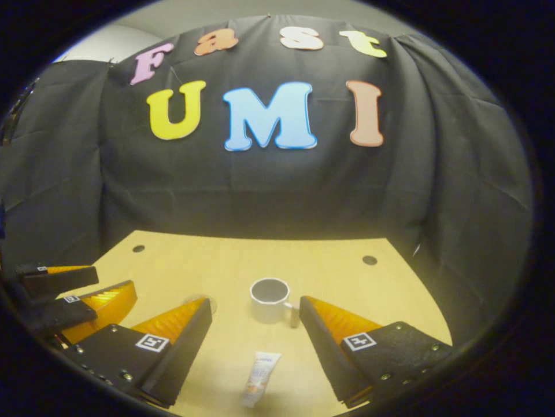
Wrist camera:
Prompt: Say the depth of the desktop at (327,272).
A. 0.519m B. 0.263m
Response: A

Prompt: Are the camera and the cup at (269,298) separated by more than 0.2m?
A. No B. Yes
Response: B

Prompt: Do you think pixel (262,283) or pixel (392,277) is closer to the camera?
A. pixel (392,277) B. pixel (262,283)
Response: B

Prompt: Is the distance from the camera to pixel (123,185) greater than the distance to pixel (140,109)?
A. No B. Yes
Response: B

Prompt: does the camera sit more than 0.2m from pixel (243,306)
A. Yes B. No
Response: A

